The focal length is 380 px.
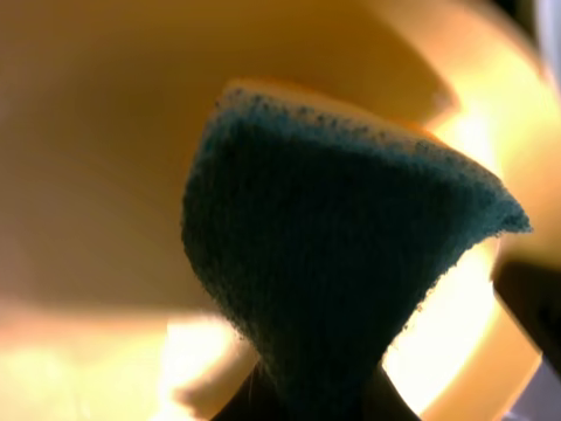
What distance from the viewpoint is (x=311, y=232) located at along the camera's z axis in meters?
0.062

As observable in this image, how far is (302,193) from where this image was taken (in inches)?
2.43

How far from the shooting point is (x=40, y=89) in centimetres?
6.5

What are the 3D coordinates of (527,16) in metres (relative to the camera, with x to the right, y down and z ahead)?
(0.059, -0.046, 0.085)

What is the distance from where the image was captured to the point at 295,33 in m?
0.075

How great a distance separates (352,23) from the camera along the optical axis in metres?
0.075

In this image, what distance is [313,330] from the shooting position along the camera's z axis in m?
0.064

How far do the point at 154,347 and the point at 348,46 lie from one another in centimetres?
8.5

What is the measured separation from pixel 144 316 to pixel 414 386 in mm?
102

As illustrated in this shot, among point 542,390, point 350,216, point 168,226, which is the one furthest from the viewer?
point 542,390

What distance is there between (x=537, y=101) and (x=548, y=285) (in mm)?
57

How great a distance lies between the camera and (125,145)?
7.4 cm

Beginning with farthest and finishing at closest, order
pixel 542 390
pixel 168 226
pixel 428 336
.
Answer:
pixel 542 390, pixel 428 336, pixel 168 226

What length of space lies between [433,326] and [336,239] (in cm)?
8.6

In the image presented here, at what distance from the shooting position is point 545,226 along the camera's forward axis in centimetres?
10.4

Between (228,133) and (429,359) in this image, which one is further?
(429,359)

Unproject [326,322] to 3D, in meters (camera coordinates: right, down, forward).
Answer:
(0.008, 0.019, 0.063)

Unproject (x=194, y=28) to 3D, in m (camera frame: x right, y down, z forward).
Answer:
(-0.015, -0.032, 0.069)

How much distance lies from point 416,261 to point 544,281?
0.072 meters

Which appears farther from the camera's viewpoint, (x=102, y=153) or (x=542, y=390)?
(x=542, y=390)

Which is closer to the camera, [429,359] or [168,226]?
[168,226]

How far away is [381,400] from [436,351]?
85 millimetres

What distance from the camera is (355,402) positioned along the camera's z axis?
0.063m
